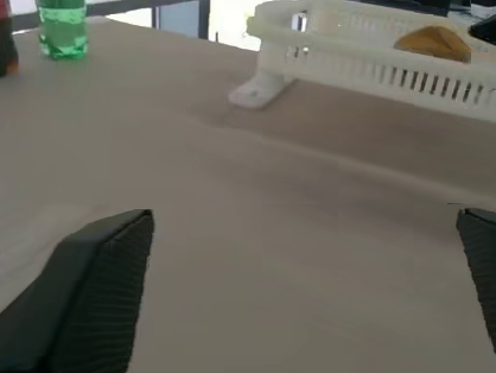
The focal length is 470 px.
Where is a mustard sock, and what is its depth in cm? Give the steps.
Pixel: (432, 42)
Endpoints: (403, 34), (470, 48)
Size in pixels = sqrt((470 - 403)**2 + (48 - 34)**2) = 68 px
Physical size ~ 6.7 cm
Depth = focal length * physical size / size in pixels = 470 * 6.7 / 68 = 46.3 cm
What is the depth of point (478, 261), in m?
0.09
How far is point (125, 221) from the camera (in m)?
0.09
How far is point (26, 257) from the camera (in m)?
0.27
